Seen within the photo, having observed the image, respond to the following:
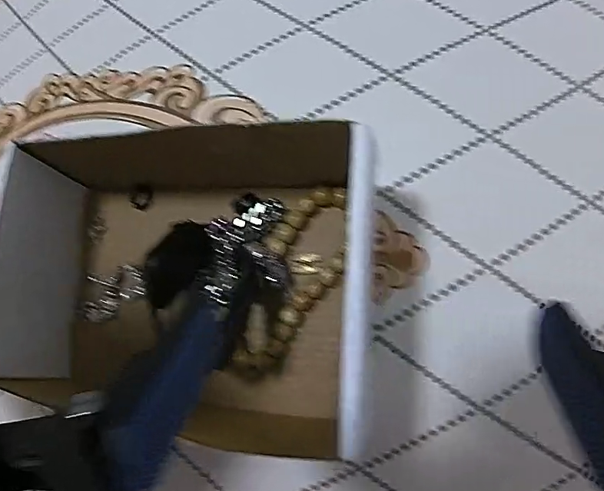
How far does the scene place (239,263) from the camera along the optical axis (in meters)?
0.22

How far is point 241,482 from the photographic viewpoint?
220 millimetres

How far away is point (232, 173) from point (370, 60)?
10.1cm

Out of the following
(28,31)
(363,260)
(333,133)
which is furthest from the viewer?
(28,31)

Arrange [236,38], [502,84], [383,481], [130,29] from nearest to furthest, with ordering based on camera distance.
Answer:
[383,481], [502,84], [236,38], [130,29]

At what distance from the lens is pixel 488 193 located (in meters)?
0.22

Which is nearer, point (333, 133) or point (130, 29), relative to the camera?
point (333, 133)

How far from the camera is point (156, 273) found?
203 millimetres

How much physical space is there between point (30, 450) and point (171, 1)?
30.4cm

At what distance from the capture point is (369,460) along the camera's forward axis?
0.685ft

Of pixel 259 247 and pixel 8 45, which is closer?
pixel 259 247

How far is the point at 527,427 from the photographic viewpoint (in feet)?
0.64

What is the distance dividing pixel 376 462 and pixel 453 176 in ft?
0.48

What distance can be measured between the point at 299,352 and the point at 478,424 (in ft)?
0.30

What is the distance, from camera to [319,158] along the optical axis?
199 millimetres

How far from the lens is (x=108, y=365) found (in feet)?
0.81

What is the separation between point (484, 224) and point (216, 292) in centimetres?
13.2

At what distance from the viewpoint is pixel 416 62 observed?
0.790 feet

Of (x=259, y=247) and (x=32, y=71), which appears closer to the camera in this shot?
(x=259, y=247)

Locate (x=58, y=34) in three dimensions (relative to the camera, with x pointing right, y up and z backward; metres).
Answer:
(-0.200, 0.156, -0.313)

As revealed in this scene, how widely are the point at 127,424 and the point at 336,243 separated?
16.4 centimetres

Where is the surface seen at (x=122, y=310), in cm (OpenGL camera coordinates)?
(-10.0, -3.8, -25.0)

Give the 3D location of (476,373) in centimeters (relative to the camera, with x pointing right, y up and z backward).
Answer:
(7.8, -6.1, -20.5)
